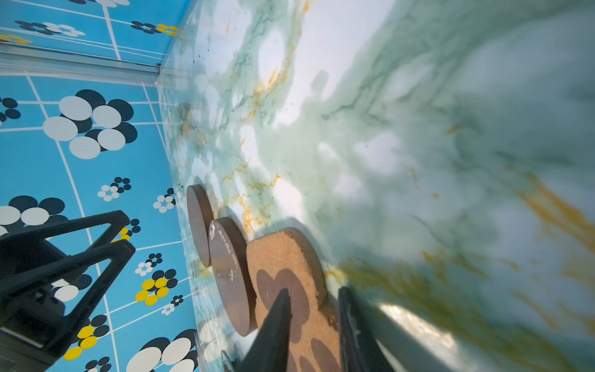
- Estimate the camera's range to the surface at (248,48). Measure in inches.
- 5.0 in
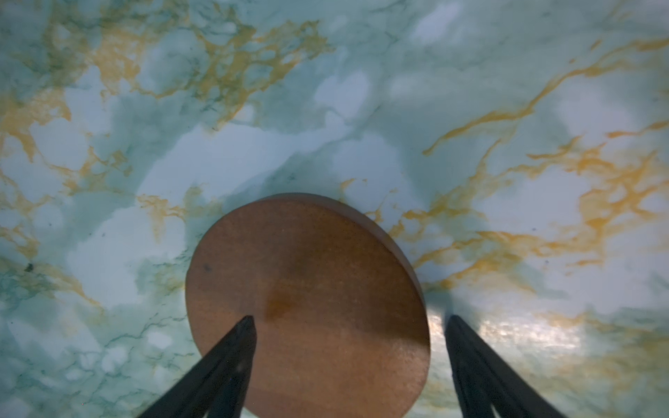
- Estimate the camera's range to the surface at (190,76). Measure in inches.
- 3.9 in
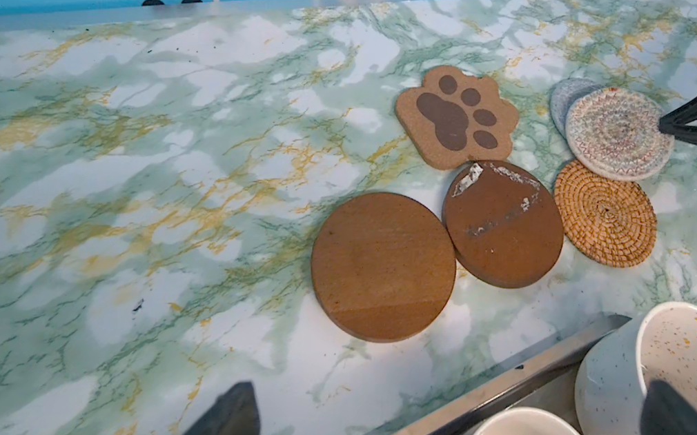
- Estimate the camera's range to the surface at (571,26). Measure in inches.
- 20.7 in
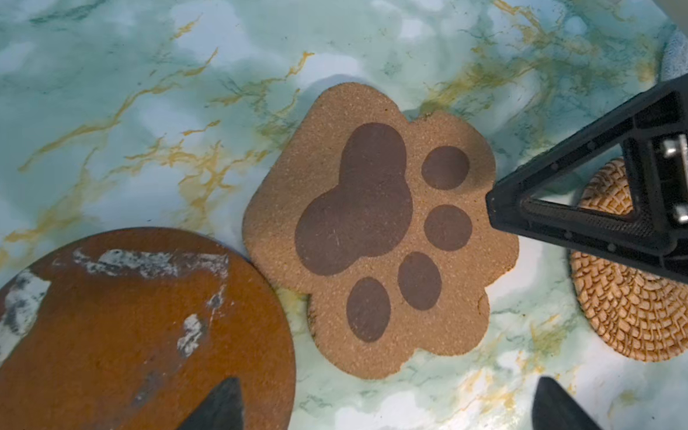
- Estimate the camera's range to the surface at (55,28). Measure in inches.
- 6.2 in
